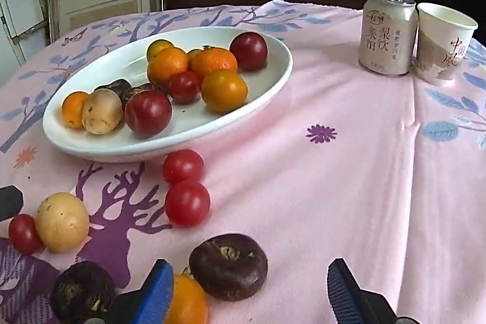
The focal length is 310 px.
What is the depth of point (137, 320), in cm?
8.0
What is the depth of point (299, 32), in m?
0.401
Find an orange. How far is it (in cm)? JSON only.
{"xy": [187, 317], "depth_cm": 13.3}
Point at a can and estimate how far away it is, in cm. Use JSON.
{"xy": [390, 14], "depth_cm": 26.4}
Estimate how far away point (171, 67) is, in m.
0.274
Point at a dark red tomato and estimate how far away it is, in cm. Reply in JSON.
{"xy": [187, 205], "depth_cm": 18.5}
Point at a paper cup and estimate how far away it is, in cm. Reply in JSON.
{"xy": [446, 30], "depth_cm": 24.2}
